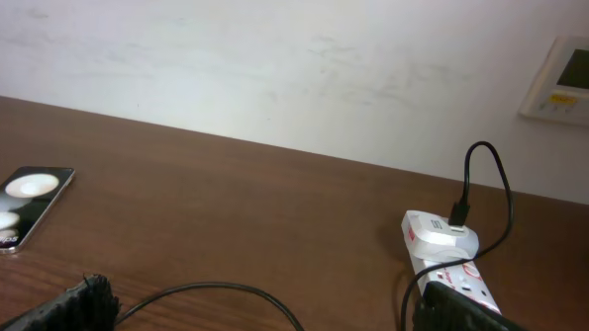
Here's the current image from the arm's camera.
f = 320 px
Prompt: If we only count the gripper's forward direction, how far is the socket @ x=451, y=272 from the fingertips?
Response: Roughly 7.6 in

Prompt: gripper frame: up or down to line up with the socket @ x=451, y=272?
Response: Down

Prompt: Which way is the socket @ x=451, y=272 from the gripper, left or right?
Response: Right

